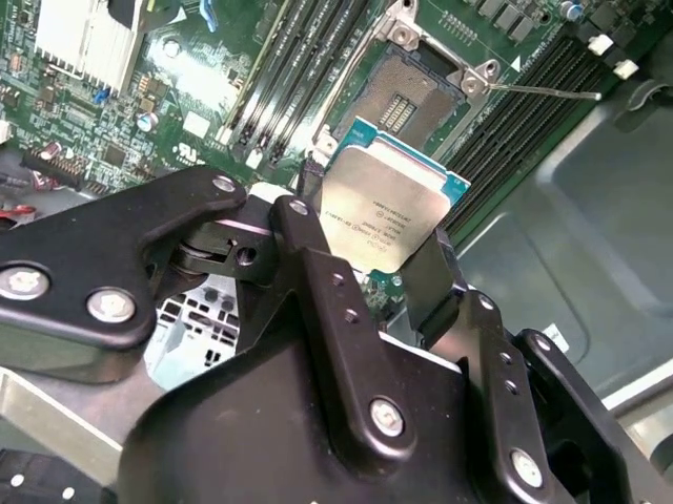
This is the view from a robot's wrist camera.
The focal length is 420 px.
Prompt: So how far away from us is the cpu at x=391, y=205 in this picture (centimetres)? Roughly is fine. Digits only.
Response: 14

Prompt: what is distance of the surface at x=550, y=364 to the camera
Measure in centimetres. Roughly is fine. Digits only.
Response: 11

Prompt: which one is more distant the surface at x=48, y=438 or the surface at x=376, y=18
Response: surface at x=376, y=18

